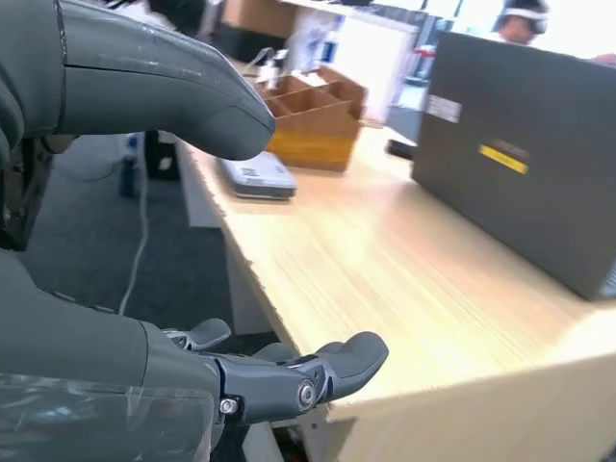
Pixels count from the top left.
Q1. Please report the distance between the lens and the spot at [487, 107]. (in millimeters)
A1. Close to 597 millimeters.

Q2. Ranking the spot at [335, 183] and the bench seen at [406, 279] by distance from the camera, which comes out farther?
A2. It would be the spot at [335, 183].

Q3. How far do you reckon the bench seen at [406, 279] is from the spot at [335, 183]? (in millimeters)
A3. roughly 256 millimeters

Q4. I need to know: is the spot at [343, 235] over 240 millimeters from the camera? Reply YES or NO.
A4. YES

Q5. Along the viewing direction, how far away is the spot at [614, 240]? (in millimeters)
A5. The spot at [614, 240] sits about 481 millimeters away.

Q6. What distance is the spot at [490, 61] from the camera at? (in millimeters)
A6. 577 millimeters or so.

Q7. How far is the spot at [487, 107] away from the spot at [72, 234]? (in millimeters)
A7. They're about 1523 millimeters apart.

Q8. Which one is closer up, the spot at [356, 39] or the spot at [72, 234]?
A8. The nearer one is the spot at [356, 39].

